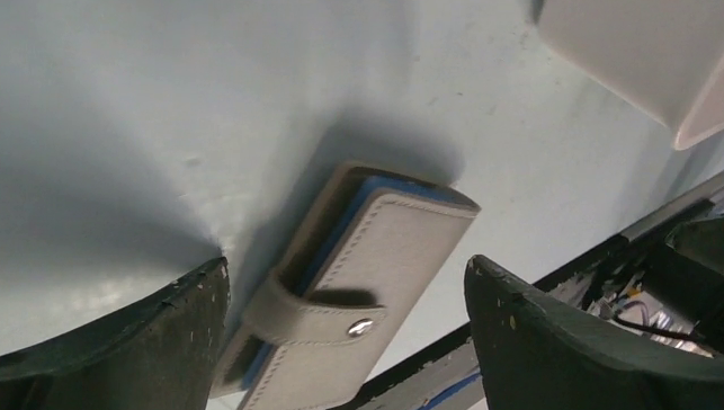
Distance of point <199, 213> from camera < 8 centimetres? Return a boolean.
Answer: false
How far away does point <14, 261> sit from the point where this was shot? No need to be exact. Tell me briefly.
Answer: 11 centimetres from the camera.
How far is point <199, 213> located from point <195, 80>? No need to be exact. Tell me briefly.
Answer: approx 4 centimetres
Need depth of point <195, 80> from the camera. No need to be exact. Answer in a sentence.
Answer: That's 11 centimetres.
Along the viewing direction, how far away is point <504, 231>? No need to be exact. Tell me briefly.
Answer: Somewhere near 26 centimetres.
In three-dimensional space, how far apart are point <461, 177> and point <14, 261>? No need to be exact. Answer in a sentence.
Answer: That's roughly 16 centimetres.
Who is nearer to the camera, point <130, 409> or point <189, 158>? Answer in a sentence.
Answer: Point <130, 409> is nearer.
